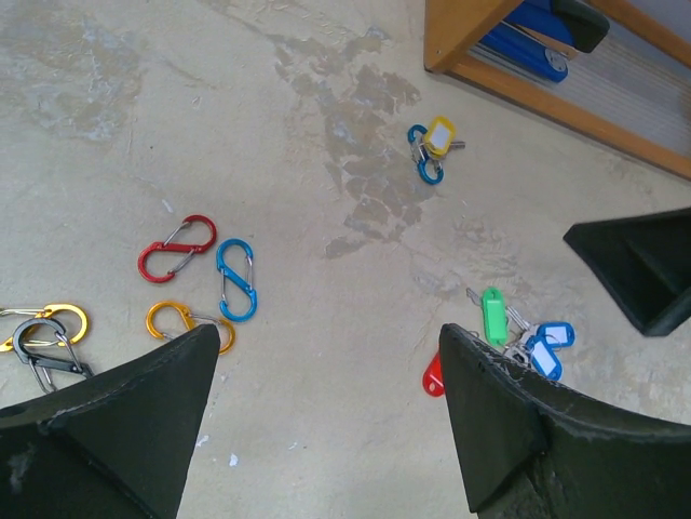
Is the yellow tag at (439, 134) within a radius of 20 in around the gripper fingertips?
Yes.
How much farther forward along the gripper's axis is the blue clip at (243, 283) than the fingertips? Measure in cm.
8.6
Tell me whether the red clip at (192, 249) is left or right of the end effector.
left
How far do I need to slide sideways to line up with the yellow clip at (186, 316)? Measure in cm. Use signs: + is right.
-8.8
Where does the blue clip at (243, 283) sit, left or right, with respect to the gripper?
left
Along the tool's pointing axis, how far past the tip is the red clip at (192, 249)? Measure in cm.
9.5
